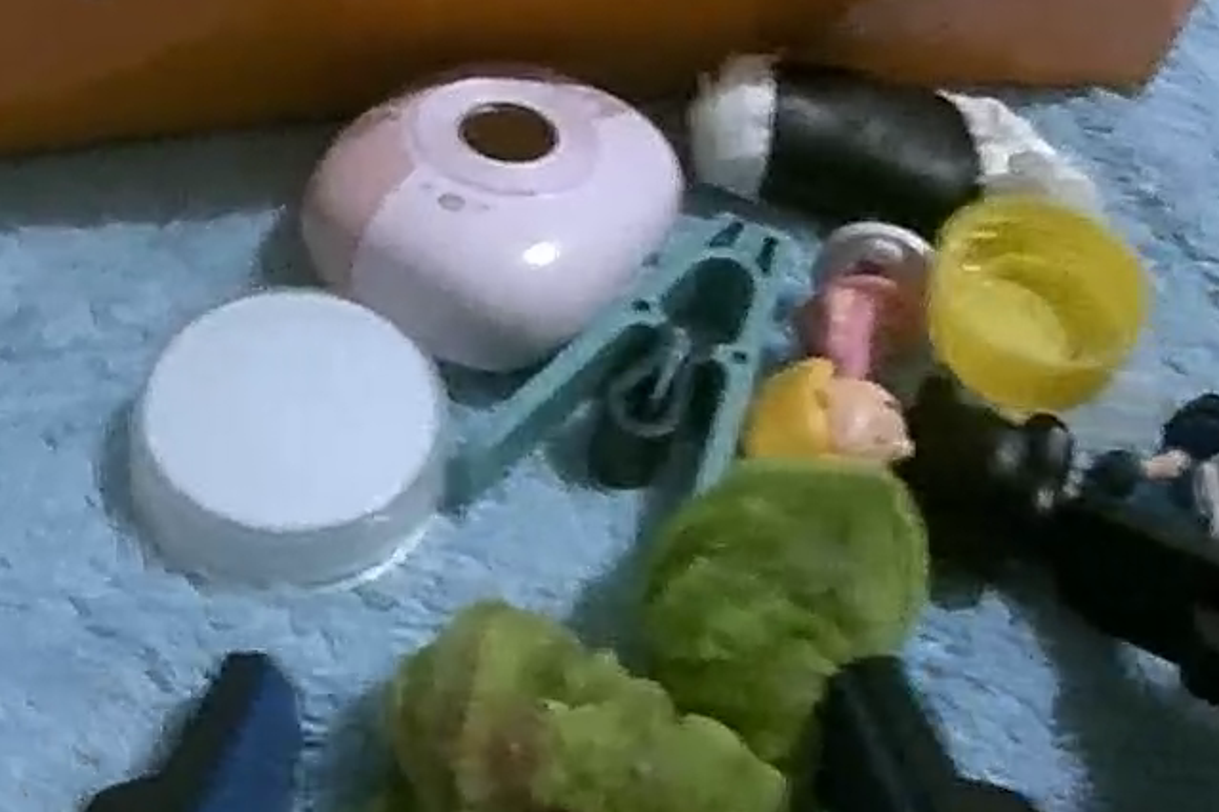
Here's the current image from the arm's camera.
Input: If the white lid tows the black roll behind it, which way is the pair heading in the image, right or left?
Output: left
Input: Which direction, left or right, is a sideways-moving arm going if it passes over the black roll before the green fuzzy toy?
Output: left
Input: To keep the white lid in view, which half of the photo should you cover, the right or left?
Output: right
